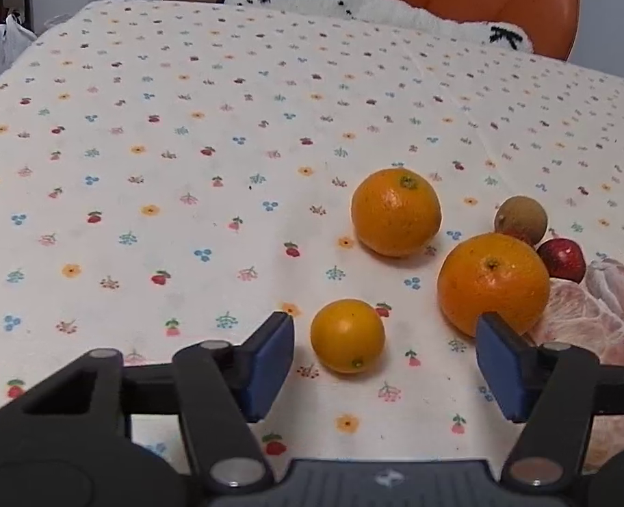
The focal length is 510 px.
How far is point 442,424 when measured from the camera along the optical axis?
165 millimetres

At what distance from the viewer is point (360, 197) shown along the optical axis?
0.21 m

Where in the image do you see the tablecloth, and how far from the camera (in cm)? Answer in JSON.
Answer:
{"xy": [120, 169], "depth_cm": 23.6}

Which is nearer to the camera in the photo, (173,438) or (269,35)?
(173,438)

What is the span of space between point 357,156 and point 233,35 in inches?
7.00

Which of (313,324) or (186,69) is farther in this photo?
(186,69)

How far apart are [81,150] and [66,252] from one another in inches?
2.89

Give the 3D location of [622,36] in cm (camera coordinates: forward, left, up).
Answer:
(119.8, -90.3, 63.3)

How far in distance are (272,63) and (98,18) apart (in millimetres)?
168

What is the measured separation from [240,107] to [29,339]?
0.614ft

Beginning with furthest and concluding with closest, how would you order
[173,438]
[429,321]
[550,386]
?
[429,321]
[173,438]
[550,386]

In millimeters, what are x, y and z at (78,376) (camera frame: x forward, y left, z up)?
(93, 48, -25)

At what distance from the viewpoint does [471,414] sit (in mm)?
169

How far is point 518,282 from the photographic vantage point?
0.17 meters

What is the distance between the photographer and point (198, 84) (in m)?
0.31

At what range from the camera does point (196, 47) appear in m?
0.35

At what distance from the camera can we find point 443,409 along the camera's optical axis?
0.556 feet

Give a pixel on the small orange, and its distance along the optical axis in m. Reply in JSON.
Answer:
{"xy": [348, 336], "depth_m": 0.165}

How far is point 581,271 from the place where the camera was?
0.20 meters
